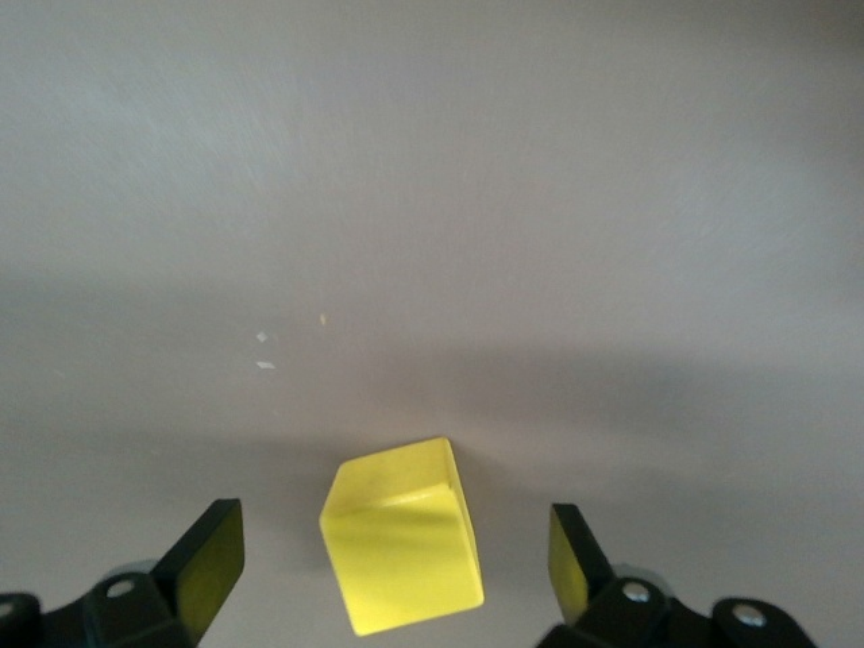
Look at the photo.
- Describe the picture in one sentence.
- A yellow block sits on a plain grey surface between the two black fingers of an open gripper.
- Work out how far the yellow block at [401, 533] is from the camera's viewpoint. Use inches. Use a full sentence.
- The distance from the camera to the yellow block at [401, 533] is 7.1 in.
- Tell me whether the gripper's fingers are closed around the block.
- No, the fingers are open, with a gap on either side of the block.
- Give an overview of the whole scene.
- The view looks onto a smooth, mostly bare grey surface with soft shadows and a few tiny pale specks. A yellow block with rounded edges rests near the bottom, slightly tilted. Black gripper fingers with yellowish inner pads and visible metal fasteners reach in from the lower left and lower right.
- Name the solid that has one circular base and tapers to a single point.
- A cone
